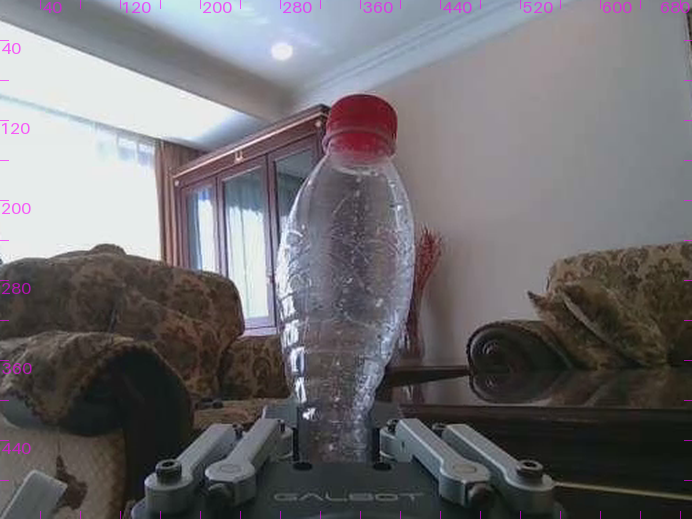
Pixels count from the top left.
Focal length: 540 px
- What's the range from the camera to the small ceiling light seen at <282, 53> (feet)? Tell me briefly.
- 11.6 ft from the camera.
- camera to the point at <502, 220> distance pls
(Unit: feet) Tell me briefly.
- Somewhere near 9.9 ft.
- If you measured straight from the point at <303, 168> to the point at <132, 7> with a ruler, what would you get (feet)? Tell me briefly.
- Approximately 4.2 ft.
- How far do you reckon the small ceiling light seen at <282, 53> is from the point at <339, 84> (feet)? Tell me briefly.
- About 1.5 ft apart.
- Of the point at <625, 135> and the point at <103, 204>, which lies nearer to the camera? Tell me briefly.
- The point at <625, 135>, by the look of it.
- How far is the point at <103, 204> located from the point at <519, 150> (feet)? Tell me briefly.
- The distance is about 9.0 ft.
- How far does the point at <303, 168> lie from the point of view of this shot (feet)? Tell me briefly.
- 10.8 ft from the camera.
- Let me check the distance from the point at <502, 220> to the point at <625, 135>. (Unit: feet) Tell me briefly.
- Roughly 2.3 ft in a straight line.
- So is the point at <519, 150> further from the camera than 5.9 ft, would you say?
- yes
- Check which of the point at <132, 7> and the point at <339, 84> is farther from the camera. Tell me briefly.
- The point at <339, 84>.
